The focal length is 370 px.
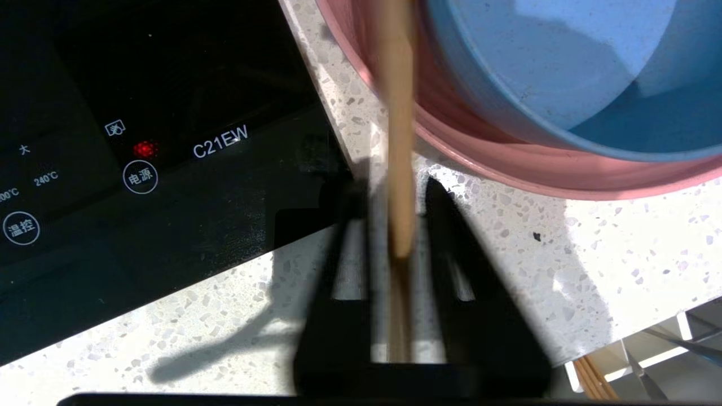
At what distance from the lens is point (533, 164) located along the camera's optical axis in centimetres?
12.1

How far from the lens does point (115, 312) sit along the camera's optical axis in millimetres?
138

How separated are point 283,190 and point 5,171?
0.10 meters

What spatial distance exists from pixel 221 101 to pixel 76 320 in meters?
0.10

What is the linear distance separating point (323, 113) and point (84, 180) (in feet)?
0.29

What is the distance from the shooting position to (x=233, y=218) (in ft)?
0.44

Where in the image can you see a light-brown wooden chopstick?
(395, 113)

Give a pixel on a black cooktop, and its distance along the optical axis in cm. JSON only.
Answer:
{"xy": [140, 113], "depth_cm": 12.9}

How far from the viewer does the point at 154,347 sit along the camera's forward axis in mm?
146

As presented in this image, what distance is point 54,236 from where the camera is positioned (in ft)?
0.44

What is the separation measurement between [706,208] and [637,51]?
0.246 feet

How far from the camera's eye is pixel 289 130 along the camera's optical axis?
132 millimetres

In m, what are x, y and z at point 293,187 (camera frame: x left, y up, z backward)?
(0.025, 0.008, -0.135)

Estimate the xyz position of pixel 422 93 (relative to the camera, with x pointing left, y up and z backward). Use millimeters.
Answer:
(-20, 38, -121)

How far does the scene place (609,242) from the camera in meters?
0.15

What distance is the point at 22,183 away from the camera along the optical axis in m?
0.13
